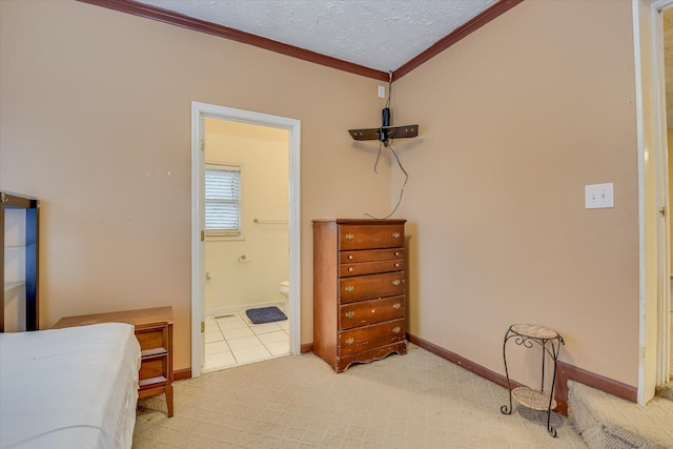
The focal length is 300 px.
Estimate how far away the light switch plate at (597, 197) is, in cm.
157.4
